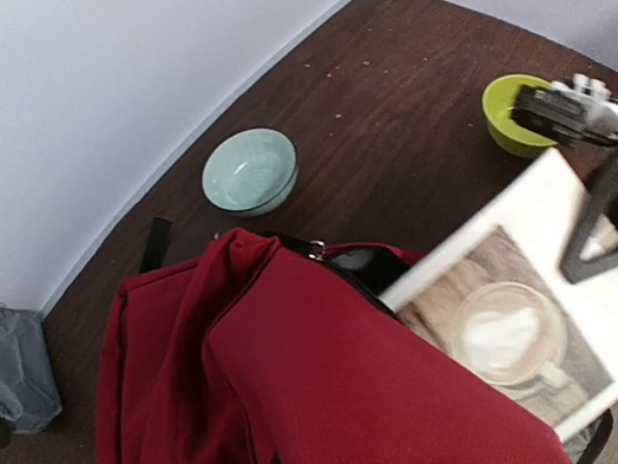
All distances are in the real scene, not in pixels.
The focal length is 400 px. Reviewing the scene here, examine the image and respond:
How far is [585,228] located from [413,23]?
0.506m

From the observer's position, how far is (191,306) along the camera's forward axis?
341mm

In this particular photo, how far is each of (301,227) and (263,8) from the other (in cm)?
36.2

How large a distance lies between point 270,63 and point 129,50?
0.240 metres

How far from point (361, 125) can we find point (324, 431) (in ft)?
1.501

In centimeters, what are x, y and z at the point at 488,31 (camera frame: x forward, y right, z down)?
(53.2, 28.5, -31.9)

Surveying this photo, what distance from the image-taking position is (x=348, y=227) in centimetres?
43.7

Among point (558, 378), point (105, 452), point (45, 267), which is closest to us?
point (558, 378)

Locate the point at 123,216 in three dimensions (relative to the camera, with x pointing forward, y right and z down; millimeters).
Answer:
(529, -267, -23)

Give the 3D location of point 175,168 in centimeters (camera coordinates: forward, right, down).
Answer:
(54.3, -19.2, -9.2)

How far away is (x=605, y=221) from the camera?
20.2 centimetres

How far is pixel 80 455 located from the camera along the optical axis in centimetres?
38.0

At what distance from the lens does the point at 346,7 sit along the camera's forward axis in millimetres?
630

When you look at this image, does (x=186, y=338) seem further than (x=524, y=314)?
Yes

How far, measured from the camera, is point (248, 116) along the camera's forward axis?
0.552 m

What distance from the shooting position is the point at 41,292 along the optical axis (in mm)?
491

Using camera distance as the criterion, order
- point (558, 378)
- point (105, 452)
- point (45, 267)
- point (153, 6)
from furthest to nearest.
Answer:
point (45, 267) > point (153, 6) > point (105, 452) > point (558, 378)

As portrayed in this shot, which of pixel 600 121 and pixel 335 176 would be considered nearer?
pixel 600 121

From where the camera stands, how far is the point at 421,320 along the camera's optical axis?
235mm

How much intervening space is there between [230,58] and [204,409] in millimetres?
484

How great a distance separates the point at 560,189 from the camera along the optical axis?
8.25 inches

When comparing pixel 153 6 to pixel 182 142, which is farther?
pixel 182 142

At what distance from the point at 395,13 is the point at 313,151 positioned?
0.319 meters
